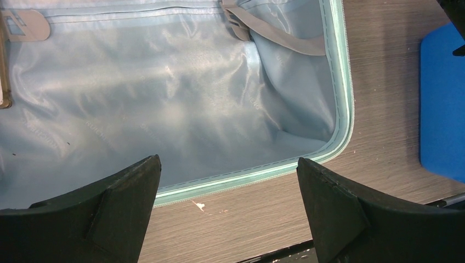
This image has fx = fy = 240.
Estimate how far from the lens the grey strap near <308, 46> is. Report lengths in millimeters. Number only. -> 273
is the gripper right of the grey strap near <308, 46> -> no
